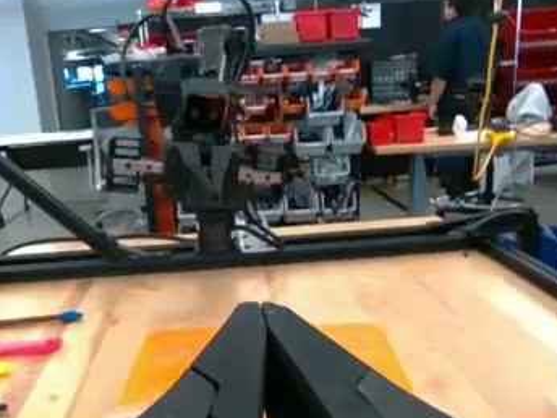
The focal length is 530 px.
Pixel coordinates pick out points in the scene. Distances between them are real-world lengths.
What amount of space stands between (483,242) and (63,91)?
14.992 ft

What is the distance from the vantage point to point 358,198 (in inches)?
96.48

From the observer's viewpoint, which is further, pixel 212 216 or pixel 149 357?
pixel 212 216

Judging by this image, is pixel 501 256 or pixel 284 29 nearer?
pixel 501 256

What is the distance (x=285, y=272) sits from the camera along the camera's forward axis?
0.708 m

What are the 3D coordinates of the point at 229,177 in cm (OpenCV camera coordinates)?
(-5.2, -3.2, 53.8)

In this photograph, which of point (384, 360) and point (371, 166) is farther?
point (371, 166)

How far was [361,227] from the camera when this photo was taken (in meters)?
0.850

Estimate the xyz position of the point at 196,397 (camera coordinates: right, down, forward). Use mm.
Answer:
(-10, 23, 63)

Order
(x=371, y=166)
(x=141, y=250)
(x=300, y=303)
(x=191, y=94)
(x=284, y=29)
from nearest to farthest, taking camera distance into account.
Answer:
(x=191, y=94)
(x=300, y=303)
(x=141, y=250)
(x=284, y=29)
(x=371, y=166)

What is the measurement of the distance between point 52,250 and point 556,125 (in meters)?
2.580

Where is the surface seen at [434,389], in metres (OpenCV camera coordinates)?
(0.124, 0.146, 0.434)

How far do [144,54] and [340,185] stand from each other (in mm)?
1183

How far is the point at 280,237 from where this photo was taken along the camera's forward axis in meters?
0.802

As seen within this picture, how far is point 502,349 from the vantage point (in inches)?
19.49

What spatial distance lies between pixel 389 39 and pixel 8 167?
430.3cm

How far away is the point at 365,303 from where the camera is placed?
602 millimetres

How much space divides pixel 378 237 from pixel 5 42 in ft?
15.318

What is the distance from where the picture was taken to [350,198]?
2.424 metres

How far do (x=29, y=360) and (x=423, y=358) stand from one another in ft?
1.234

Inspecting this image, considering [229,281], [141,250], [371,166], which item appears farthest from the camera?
[371,166]

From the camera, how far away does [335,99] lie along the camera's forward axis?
2300mm

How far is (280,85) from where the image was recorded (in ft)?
7.571
